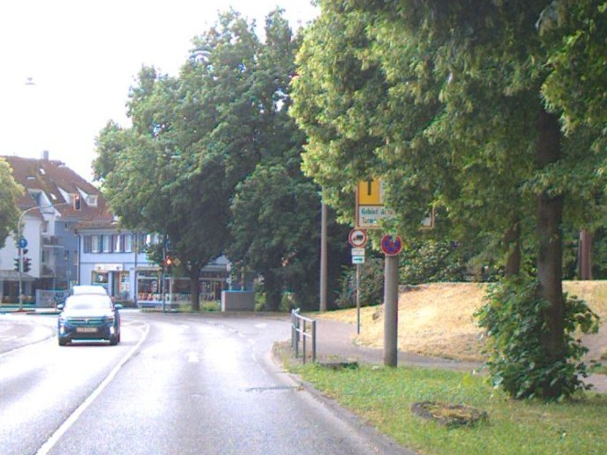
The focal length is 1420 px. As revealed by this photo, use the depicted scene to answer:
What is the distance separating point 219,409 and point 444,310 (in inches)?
1116

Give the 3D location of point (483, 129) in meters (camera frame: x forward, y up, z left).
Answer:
(15.94, 1.03, -1.99)

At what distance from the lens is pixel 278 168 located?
247 feet

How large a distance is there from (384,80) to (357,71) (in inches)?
16.4

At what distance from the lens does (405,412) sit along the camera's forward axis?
1600 centimetres

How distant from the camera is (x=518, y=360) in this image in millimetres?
19112

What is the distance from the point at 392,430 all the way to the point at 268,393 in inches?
317

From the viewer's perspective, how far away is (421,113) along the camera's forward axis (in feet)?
60.5

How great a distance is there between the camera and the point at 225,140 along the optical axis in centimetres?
7822

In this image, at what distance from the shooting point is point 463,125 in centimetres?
1611

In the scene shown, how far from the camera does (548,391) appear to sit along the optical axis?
18521 millimetres

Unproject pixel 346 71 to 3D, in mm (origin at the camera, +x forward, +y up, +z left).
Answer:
(18993, 1963, -563)

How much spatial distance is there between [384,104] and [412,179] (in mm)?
1088

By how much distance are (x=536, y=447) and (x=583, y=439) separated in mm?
1416

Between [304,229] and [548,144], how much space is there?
188ft

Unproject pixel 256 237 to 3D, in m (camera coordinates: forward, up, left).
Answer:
(79.52, -0.54, 2.69)

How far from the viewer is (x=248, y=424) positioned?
16750 millimetres

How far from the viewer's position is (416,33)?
11.2 meters
